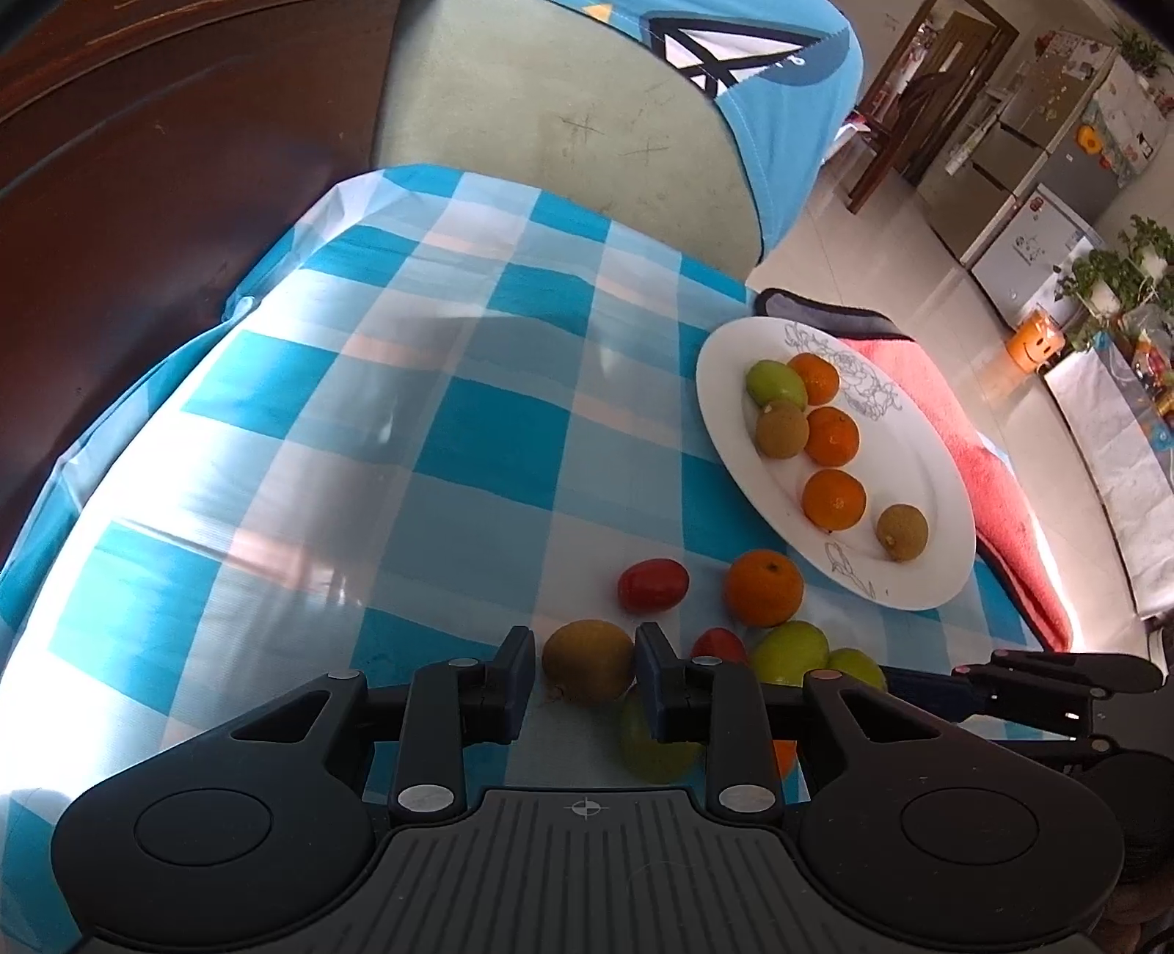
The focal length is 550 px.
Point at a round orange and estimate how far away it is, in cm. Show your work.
Position in the image: (764, 584)
Opposite edges: (763, 550), (763, 626)
Size in the image = 626 - 550 = 76 px
Actual size ≈ 2.9 cm
Depth = focal length × actual size / size in the image = 550 × 2.9 / 76 = 21.0 cm
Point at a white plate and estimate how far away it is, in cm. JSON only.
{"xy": [902, 461], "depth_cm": 31.0}
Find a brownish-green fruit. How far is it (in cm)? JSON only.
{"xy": [588, 657], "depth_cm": 15.4}
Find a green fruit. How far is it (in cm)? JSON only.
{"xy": [768, 382], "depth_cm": 27.3}
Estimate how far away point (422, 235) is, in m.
0.297
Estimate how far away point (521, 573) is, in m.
0.194
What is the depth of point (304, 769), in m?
0.061
